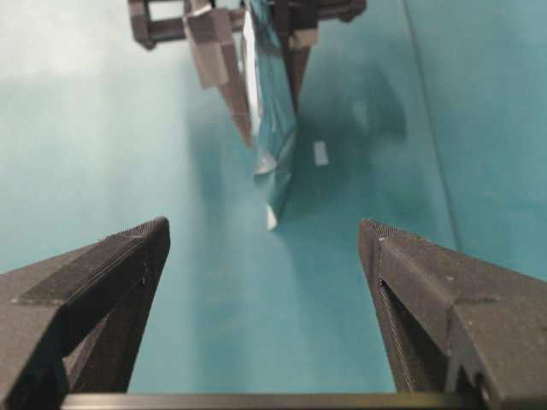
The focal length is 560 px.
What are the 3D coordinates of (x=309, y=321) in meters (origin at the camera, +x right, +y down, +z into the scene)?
(0.027, 0.074, 0.377)

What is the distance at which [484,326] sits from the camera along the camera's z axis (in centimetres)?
8.2

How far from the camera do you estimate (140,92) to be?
0.431 m

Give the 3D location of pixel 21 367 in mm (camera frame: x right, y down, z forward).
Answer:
(-36, 22, 80)

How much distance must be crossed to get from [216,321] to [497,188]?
0.730ft

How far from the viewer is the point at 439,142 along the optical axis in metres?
0.414

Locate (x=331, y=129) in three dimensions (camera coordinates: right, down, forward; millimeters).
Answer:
(46, -63, 419)

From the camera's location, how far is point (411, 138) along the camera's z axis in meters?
0.415

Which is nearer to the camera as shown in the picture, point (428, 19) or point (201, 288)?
point (201, 288)

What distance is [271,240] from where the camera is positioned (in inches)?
15.51

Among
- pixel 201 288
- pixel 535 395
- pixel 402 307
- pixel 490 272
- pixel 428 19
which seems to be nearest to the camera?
pixel 535 395

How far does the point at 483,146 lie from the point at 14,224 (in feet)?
1.143

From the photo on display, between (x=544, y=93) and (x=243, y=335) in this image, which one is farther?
(x=544, y=93)

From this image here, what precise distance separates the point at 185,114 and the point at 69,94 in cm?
9.3

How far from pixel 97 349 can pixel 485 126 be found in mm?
369

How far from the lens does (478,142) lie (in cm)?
41.4

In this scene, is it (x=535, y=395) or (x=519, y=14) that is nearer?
(x=535, y=395)

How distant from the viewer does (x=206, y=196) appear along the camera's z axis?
405 mm

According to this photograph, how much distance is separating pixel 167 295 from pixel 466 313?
31.7 centimetres

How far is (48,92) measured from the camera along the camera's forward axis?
1.419 ft

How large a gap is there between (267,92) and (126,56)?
0.772 ft

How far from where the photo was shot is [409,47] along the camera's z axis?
0.438m

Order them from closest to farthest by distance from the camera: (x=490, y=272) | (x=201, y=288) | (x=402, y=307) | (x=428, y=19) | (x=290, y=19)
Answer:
(x=490, y=272) → (x=402, y=307) → (x=290, y=19) → (x=201, y=288) → (x=428, y=19)
